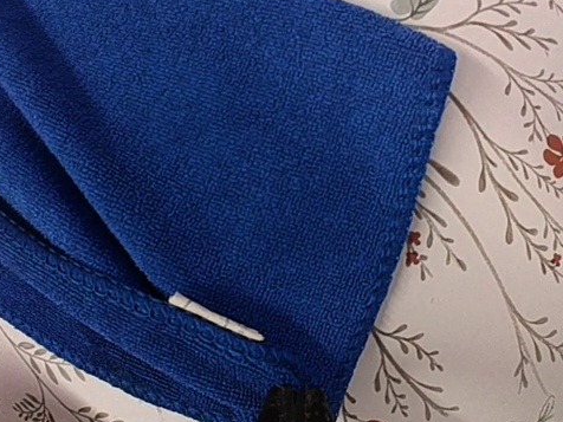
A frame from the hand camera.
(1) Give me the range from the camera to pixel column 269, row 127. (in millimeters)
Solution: 106 millimeters
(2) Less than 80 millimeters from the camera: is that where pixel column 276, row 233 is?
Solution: no
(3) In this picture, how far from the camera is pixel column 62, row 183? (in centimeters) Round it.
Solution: 10 centimeters
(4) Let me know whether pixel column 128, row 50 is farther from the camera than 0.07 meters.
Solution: yes
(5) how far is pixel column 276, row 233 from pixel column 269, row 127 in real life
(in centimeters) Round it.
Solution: 3 centimeters
